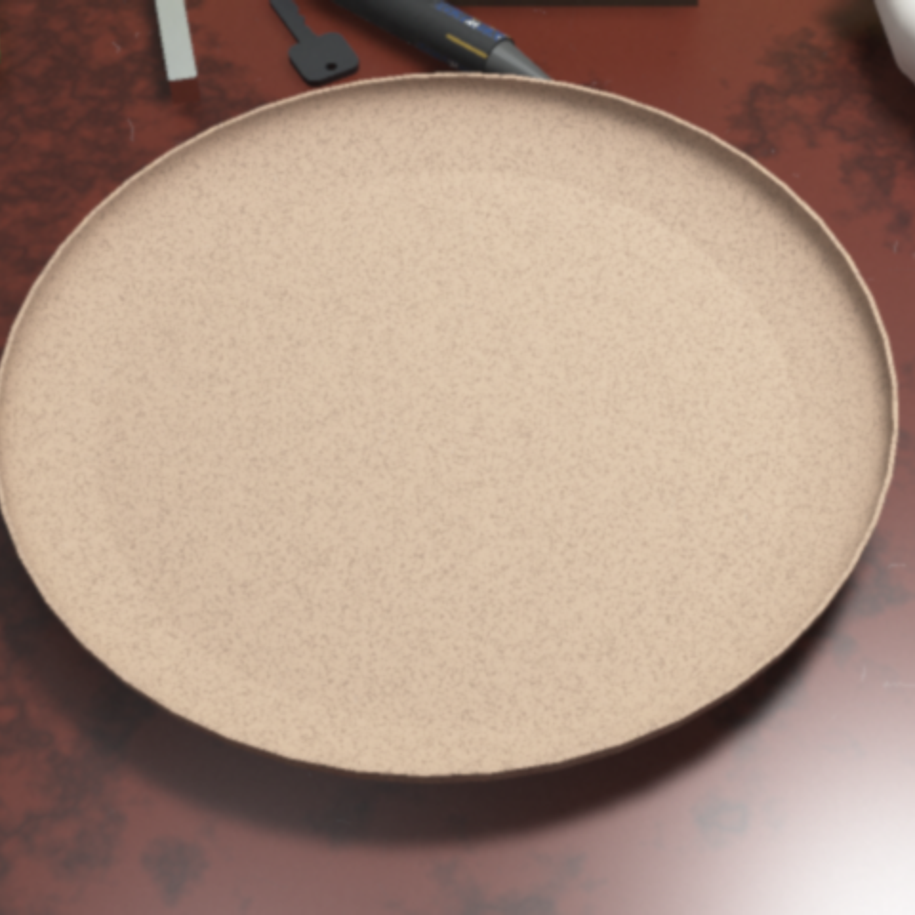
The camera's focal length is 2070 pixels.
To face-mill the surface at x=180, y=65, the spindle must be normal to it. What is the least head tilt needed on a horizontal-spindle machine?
90 deg
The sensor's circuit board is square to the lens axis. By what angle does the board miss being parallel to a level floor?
38 deg
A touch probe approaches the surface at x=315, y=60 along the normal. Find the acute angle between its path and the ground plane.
89 deg
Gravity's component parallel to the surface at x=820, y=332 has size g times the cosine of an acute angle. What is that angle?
67 deg
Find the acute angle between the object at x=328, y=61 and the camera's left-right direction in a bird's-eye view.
62 deg
